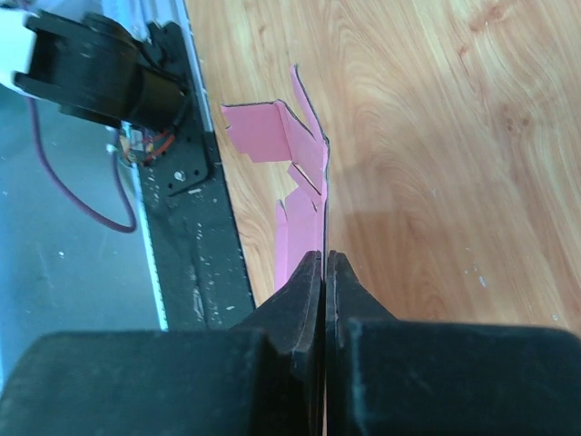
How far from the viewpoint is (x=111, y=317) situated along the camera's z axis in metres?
0.497

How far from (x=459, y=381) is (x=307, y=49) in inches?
15.48

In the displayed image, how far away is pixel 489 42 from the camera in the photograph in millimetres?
295

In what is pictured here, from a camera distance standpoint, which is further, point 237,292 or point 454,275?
point 237,292

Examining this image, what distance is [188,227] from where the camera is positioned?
0.439m

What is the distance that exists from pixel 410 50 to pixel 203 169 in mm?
237

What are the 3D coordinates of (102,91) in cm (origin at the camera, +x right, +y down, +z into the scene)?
(-16.0, -10.8, 34.5)

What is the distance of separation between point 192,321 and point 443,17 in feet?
1.244

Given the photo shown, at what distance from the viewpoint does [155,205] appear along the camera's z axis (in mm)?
464

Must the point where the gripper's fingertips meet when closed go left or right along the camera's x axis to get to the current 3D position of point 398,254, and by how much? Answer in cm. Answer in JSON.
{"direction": "right", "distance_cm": 8.5}

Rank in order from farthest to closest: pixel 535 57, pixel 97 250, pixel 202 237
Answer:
pixel 97 250 > pixel 202 237 > pixel 535 57

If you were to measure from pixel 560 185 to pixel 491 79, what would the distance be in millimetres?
98

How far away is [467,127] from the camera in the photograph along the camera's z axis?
30.1cm

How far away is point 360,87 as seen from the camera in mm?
349

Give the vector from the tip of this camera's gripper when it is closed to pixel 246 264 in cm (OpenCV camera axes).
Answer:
(-5.0, 3.0, 25.3)

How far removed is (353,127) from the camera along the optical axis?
351 mm

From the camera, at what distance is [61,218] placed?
0.563 m

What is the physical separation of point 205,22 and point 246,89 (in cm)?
10.7

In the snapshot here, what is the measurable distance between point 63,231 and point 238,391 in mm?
609

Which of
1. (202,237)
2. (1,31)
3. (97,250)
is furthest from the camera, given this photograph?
(97,250)

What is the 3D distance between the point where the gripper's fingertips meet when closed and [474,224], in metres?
0.200

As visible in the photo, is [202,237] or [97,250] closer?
[202,237]

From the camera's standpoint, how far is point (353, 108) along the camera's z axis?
352 mm

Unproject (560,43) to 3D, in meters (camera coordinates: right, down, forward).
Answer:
(0.200, -0.130, 0.270)

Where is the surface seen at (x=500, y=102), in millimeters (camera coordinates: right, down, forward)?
(164, -90, 289)

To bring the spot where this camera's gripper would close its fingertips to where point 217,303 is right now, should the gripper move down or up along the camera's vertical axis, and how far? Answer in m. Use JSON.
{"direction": "down", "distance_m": 0.072}

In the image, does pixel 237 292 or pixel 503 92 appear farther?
pixel 237 292
